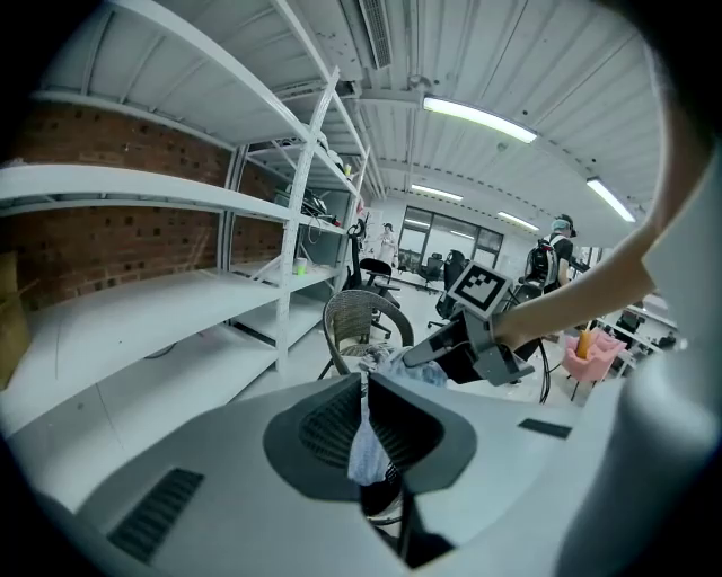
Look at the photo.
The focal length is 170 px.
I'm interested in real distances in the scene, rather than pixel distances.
Going straight from pixel [201, 299] to pixel [320, 266] covers 117.3 centimetres.
Out of pixel [441, 322] and pixel [320, 266], closest to the camera is pixel [320, 266].
Going straight from pixel [502, 178] to pixel [284, 256] covers 392.4 centimetres.
From the look of it, pixel [201, 299] is 56.6 centimetres from the camera.
